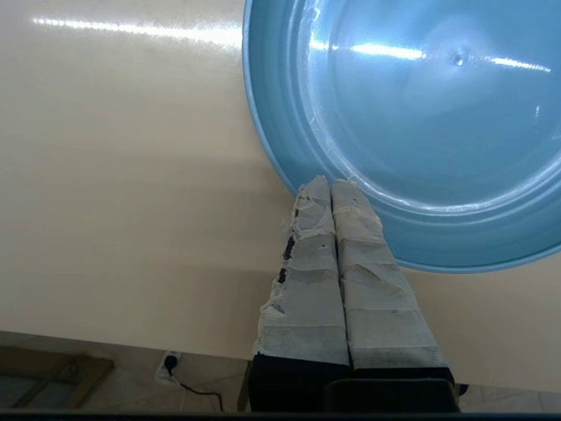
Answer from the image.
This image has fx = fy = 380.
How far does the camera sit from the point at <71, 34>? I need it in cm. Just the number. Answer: 19.7
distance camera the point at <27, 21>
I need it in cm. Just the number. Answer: 19.8
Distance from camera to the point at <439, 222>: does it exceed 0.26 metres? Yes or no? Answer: No
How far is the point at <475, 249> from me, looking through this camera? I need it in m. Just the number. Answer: 0.179
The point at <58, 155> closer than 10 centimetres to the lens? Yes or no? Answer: No
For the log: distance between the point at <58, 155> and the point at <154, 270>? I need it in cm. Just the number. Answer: 8.2
